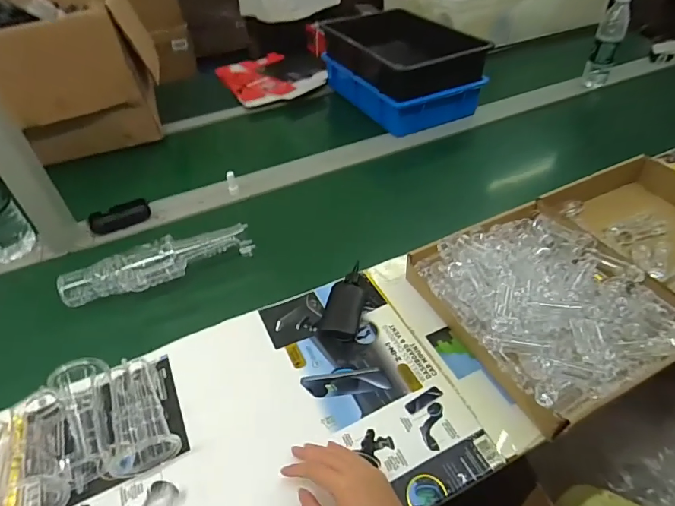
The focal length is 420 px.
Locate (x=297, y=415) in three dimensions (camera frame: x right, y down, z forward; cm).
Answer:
(-4.9, 20.2, 52.6)

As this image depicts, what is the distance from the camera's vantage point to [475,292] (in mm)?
580

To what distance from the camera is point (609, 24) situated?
1.122 m

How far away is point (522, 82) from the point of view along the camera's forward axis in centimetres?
132.4

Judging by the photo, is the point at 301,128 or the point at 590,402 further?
the point at 301,128

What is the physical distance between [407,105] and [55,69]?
0.745 metres

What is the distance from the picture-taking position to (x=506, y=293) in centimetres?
57.3

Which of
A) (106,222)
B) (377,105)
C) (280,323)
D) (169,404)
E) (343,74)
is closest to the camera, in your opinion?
(169,404)

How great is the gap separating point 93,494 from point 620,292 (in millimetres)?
710

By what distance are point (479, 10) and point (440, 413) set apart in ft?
4.203

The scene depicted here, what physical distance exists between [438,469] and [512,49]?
1373 millimetres

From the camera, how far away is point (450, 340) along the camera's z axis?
0.603 metres

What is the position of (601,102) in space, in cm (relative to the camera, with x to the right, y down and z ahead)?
(73.8, -41.9, 118.5)

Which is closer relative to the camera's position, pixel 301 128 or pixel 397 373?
pixel 397 373

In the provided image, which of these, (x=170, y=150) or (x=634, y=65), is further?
(x=634, y=65)

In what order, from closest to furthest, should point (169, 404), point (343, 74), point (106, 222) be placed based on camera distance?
point (169, 404) → point (106, 222) → point (343, 74)

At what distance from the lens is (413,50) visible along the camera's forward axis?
1.231 m

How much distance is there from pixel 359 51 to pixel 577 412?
0.935 meters

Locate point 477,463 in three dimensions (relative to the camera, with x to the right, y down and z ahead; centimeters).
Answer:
(15.9, 23.9, 48.4)

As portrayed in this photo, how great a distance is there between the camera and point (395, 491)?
0.462 m

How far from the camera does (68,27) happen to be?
812 millimetres

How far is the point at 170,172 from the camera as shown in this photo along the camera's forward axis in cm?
116.1

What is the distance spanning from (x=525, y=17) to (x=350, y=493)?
1.548 m
